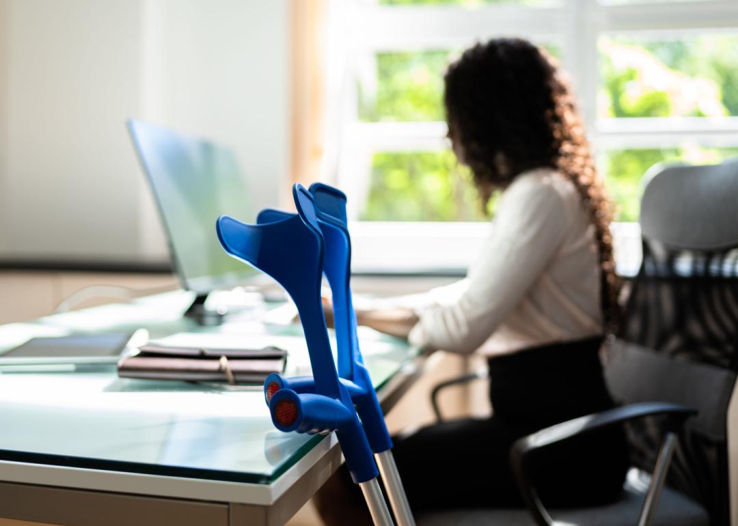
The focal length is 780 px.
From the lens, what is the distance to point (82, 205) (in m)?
2.95

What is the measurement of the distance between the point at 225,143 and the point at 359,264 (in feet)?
2.19

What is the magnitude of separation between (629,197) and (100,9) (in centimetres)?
206

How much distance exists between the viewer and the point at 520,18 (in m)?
2.84

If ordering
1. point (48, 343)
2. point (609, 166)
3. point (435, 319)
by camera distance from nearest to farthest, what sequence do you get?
point (48, 343), point (435, 319), point (609, 166)

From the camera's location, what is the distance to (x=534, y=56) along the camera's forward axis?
154 cm

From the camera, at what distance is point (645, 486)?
1.37 metres

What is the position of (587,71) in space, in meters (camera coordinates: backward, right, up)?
(-2.81, 0.79, 0.69)

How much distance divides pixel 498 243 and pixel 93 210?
200cm

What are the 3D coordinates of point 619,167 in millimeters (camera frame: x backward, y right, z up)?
(-2852, 919, 352)

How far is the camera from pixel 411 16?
291 centimetres

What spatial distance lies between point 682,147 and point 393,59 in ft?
3.67

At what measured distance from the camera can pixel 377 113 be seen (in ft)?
9.87

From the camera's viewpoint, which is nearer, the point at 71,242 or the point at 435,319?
the point at 435,319

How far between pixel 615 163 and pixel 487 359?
5.17 ft

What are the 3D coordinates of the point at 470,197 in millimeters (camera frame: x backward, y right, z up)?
(-2980, 389, 250)

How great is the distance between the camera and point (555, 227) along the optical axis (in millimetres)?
1403

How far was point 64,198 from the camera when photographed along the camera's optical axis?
2.97 metres

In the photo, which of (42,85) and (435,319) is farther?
(42,85)

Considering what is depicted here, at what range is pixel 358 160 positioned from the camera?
9.84 ft

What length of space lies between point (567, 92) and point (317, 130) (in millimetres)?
1270

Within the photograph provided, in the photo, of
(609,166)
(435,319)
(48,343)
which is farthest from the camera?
(609,166)

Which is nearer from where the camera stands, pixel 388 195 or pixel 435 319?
pixel 435 319
